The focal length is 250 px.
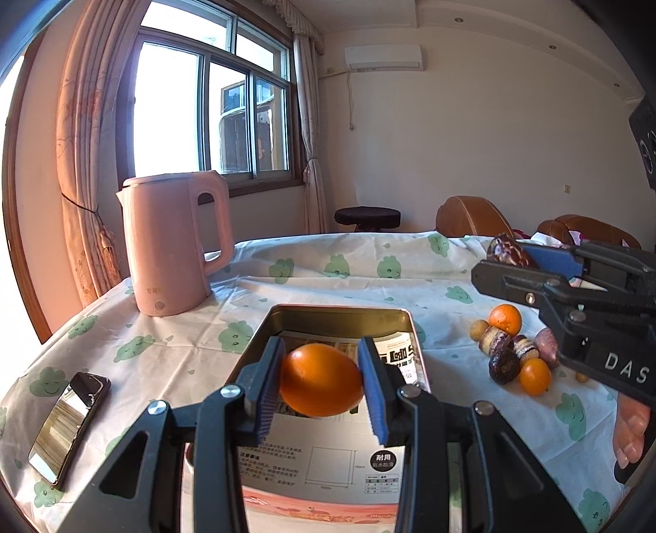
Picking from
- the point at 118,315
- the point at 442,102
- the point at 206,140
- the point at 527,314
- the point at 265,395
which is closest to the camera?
the point at 265,395

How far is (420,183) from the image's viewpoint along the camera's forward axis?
222.3 centimetres

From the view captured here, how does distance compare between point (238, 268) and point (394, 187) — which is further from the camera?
point (394, 187)

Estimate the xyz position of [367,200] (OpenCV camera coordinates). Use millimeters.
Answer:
(481, -830, 2481)

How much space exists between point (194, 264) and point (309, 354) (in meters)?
0.32

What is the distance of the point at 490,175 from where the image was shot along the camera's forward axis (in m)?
1.91

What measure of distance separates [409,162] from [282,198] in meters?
1.30

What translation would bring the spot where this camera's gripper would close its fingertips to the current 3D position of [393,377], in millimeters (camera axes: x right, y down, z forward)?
(28, 2, -44)

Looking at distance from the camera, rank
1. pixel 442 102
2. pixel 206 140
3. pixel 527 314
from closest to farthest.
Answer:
pixel 527 314 < pixel 206 140 < pixel 442 102

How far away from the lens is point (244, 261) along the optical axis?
1.439 feet

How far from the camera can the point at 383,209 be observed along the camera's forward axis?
224.3 centimetres

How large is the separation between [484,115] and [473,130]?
23.1cm

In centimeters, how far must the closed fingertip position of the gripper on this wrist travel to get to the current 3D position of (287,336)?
15.7

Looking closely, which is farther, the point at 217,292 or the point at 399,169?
the point at 399,169

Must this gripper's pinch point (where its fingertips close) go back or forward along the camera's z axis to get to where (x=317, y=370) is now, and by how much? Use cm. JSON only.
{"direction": "back", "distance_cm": 3.6}

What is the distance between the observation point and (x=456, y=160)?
78.44 inches

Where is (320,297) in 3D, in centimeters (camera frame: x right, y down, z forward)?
(-0.1, 2.4, 35.9)

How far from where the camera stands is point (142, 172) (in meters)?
0.89

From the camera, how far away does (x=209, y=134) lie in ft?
3.92

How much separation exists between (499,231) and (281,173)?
1.76 metres

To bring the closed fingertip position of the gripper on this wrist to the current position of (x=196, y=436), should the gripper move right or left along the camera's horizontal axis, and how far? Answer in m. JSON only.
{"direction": "left", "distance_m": 0.034}

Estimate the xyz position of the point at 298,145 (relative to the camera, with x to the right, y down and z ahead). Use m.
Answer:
(-0.213, -1.279, 2.127)

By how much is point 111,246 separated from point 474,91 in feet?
9.93

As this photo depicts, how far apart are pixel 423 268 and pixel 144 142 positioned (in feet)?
4.25

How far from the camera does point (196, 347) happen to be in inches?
10.48

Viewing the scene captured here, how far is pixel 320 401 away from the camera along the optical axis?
92 millimetres
